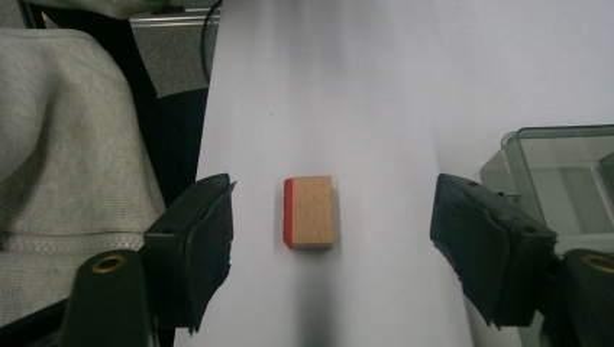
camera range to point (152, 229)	6.6 cm
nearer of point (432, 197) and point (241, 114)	Point (432, 197)
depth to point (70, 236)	17.3 cm
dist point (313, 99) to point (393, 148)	5.9 cm
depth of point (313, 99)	20.2 cm
